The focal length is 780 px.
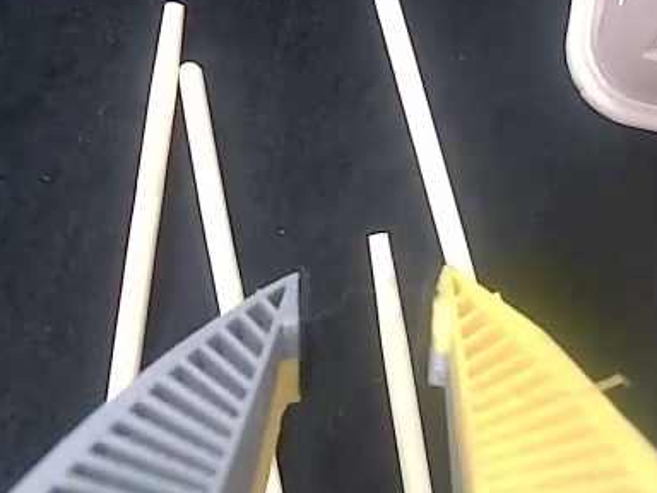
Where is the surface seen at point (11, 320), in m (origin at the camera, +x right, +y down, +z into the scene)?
(-0.067, 0.015, 0.173)

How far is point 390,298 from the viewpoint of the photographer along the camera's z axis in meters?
0.174

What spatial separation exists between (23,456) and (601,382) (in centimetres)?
12.3

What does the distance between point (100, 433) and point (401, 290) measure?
0.090 m

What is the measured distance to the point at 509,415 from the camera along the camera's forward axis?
0.337ft

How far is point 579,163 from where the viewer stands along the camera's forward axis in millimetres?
180

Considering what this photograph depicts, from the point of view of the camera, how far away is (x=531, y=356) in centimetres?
11.2

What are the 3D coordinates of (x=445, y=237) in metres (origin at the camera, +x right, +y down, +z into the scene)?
(0.027, -0.002, 0.176)

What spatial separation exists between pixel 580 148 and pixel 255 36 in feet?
0.269

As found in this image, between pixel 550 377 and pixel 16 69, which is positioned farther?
pixel 16 69

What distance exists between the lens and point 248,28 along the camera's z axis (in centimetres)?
18.4

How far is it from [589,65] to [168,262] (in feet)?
0.352

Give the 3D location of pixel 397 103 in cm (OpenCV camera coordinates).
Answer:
(1.6, -3.4, 18.2)

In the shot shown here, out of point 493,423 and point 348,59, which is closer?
point 493,423

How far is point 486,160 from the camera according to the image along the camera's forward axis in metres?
0.180

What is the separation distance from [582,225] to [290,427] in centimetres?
8.0

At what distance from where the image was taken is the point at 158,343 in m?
0.172

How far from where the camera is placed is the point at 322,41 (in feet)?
0.604

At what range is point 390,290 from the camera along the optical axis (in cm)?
17.5

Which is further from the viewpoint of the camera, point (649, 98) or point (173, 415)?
point (649, 98)

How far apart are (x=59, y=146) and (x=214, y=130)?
0.113ft
